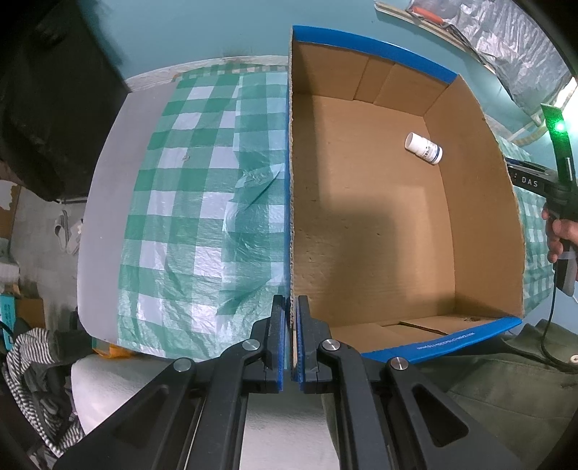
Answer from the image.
At what distance from the camera does the spot at x=294, y=152 appear? 9.4 inches
Can you tell how far the spot at x=154, y=240 is from the camera? 8.4 inches
Determine whether the spot at x=124, y=119 is positioned at a distance of less than 23 inches from the camera. Yes or no? yes
What's the depth to the spot at x=231, y=253? 8.5 inches
Looking at this photo, is the spot at x=251, y=169 farther from the camera than the spot at x=199, y=391? Yes or no? yes
Give me the depth of the spot at x=363, y=316. 8.3 inches
what is distance between the spot at x=363, y=316 and the spot at x=154, y=240 9.4 inches
